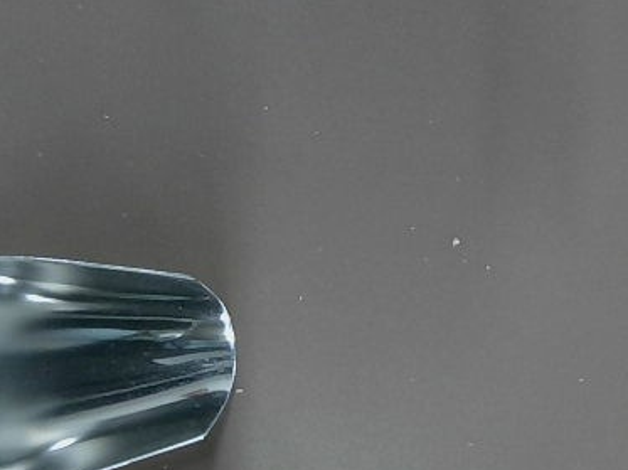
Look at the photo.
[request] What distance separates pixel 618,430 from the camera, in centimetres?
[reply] 33.3 centimetres
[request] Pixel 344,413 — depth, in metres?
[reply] 0.336 metres
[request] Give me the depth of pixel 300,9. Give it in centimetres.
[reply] 33.5 centimetres
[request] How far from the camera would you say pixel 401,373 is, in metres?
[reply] 0.335 metres
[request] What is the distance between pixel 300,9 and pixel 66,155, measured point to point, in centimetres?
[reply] 11.9 centimetres
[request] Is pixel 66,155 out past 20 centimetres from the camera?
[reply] yes
